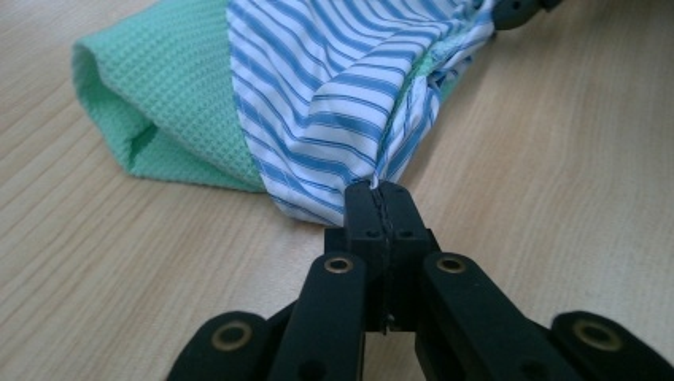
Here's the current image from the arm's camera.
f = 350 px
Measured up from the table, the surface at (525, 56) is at 0 millimetres.
